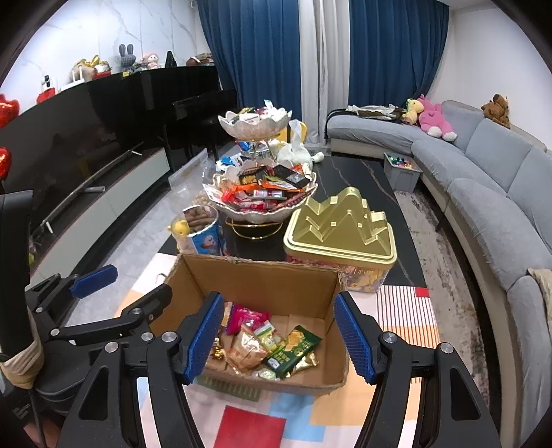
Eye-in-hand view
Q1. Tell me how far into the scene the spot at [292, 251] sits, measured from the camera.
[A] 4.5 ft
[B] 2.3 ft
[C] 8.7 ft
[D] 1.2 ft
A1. [D]

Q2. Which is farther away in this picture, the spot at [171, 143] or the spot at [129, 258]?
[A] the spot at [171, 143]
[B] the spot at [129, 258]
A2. [A]

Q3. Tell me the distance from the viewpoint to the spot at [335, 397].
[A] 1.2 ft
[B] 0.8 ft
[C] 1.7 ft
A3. [B]

